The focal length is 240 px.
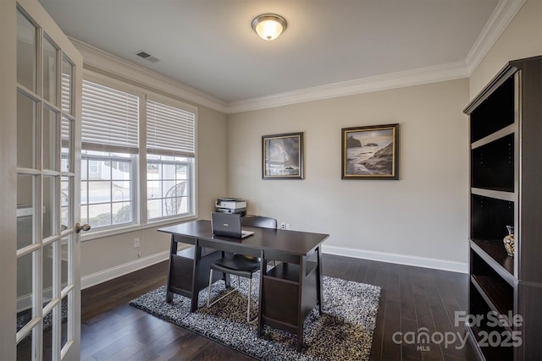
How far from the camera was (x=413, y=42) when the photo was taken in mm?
2611

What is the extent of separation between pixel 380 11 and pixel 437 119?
1.80m

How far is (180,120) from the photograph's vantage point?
3914mm

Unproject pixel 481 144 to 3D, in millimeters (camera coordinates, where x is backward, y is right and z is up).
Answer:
(-1716, 1474, 249)

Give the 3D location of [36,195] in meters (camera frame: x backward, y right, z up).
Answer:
(-1.12, -1.08, -0.07)

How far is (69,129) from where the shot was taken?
4.72ft

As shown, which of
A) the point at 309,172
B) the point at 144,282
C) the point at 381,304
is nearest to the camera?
the point at 381,304

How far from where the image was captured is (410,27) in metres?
2.34

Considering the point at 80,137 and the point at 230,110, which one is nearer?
the point at 80,137

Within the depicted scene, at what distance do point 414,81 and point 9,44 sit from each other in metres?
3.89

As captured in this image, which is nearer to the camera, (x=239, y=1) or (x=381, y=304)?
(x=239, y=1)

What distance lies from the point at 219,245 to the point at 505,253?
2033mm

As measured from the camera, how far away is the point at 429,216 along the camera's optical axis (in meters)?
3.31

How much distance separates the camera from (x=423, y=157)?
332cm

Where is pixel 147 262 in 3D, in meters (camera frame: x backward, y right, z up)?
(-3.39, -1.71, -1.14)

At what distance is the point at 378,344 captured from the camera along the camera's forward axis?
183 cm

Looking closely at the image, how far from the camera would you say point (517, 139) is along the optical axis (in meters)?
1.22

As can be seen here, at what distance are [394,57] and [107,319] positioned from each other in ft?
13.2

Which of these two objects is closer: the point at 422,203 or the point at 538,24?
the point at 538,24

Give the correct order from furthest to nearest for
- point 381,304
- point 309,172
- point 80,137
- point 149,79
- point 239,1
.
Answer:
point 309,172, point 149,79, point 381,304, point 239,1, point 80,137

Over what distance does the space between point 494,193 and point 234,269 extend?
1.94m

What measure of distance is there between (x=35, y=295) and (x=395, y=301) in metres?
2.77

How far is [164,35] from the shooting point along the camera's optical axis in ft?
8.21
